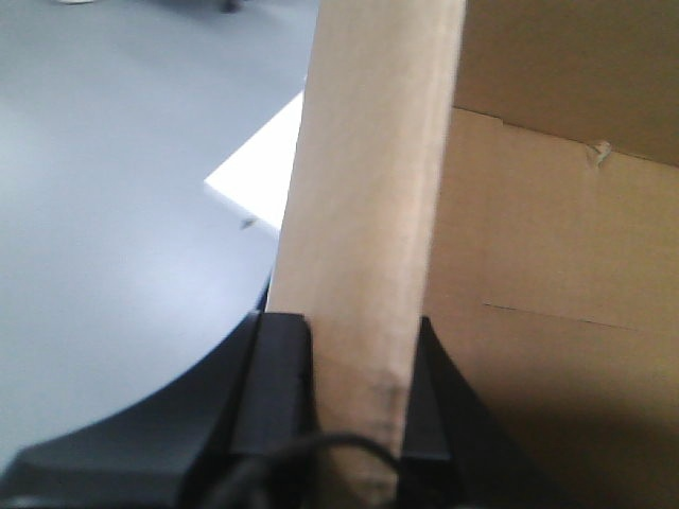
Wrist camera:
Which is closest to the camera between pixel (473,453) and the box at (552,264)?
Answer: Pixel (473,453) is closer.
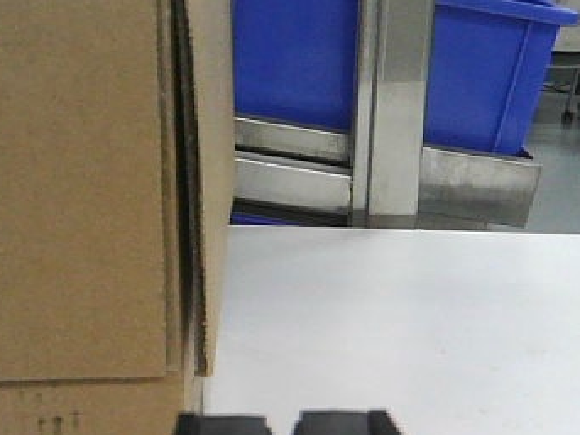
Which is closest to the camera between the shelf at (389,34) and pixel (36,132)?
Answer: Pixel (36,132) is closer.
